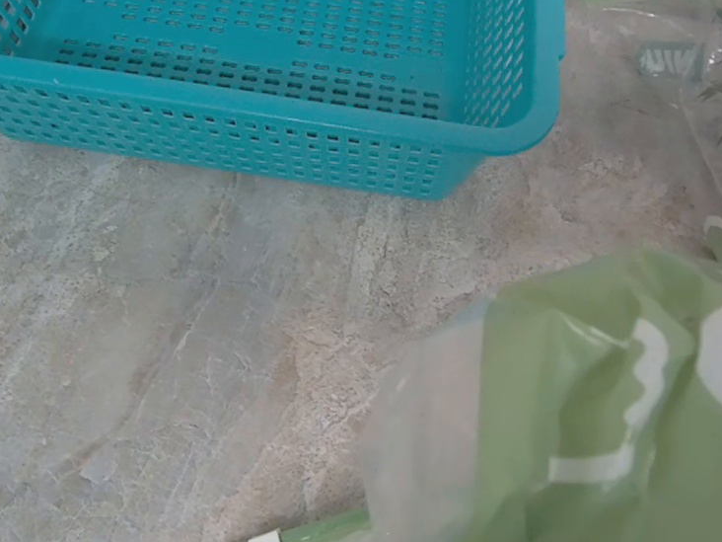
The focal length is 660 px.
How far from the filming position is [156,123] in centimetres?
34.3

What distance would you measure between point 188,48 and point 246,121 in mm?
145

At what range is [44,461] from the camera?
32.9cm

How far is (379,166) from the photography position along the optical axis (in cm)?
35.1

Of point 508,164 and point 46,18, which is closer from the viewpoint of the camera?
point 508,164

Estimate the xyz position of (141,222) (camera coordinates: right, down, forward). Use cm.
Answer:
(-12.2, -2.7, 37.8)

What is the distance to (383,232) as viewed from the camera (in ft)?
1.25

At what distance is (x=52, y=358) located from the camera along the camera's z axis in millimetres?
347

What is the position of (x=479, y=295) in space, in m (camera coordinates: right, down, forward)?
(0.066, 0.012, 0.365)

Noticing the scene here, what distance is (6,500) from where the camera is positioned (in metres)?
0.32

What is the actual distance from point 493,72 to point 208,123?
6.35 inches

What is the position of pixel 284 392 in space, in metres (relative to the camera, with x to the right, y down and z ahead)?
(-0.038, 0.056, 0.343)

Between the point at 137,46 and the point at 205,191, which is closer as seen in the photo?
the point at 205,191

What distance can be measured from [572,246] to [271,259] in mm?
172

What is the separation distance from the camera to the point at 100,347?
35.0cm

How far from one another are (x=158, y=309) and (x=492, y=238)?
0.19 m

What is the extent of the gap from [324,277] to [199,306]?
67 millimetres

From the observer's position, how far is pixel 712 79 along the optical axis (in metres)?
0.42

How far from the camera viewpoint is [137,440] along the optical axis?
0.33 metres

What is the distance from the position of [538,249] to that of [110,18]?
0.31 m
